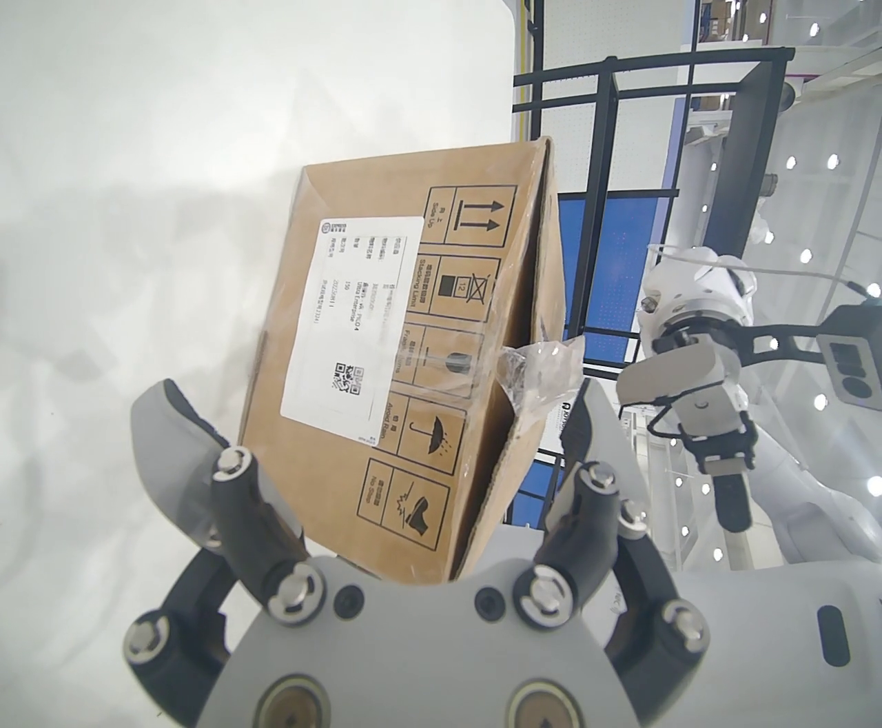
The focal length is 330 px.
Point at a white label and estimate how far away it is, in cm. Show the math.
Location: (350, 322)
Endpoints: (327, 431), (372, 218)
Size in the image = sqrt((372 - 327)^2 + (431 - 218)^2) = 218 px
Real size ≈ 12.6 cm
Distance = focal length * real size / size in the image = 330 * 12.6 / 218 = 19.1 cm
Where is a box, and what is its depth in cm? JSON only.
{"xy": [415, 266], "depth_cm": 17.5}
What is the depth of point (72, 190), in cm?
12.5
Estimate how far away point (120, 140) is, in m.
0.135
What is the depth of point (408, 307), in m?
0.174
